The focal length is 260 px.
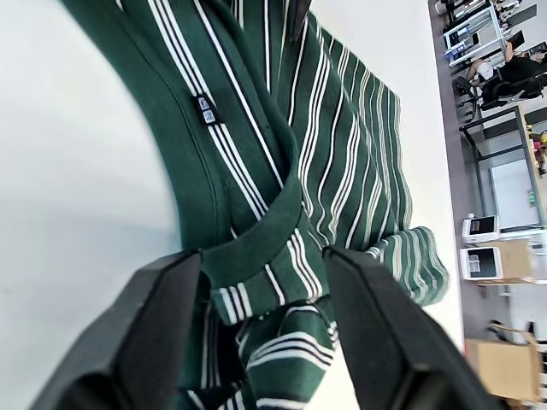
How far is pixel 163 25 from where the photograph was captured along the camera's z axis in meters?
0.136

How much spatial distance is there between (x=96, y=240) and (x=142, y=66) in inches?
3.49

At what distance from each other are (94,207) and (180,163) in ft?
0.145

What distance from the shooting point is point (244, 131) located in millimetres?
154

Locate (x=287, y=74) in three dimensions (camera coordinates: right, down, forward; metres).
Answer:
(0.012, -0.111, 0.197)

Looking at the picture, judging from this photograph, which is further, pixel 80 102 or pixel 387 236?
pixel 387 236

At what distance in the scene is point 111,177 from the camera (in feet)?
0.383

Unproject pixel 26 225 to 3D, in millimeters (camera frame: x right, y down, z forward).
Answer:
(-92, 2, 97)

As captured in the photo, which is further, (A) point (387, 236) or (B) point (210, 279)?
(A) point (387, 236)

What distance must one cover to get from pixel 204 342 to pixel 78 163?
0.098m

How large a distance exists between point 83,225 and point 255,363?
0.099m

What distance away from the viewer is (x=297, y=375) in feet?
0.410

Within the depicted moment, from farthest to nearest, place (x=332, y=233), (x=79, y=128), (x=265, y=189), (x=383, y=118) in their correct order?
(x=383, y=118)
(x=332, y=233)
(x=265, y=189)
(x=79, y=128)

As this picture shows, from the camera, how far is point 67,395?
0.046 metres

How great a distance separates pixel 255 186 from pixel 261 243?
1.37 inches

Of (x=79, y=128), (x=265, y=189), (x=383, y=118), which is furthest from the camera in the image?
(x=383, y=118)

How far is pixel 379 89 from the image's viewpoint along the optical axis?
1.051ft

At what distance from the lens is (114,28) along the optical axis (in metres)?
0.124

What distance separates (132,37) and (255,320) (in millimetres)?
155

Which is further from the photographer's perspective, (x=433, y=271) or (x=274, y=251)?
(x=433, y=271)

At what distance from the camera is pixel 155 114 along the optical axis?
132mm

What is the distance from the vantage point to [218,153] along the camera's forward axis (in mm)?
145

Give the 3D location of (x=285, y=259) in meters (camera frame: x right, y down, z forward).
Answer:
(0.007, 0.021, 0.142)
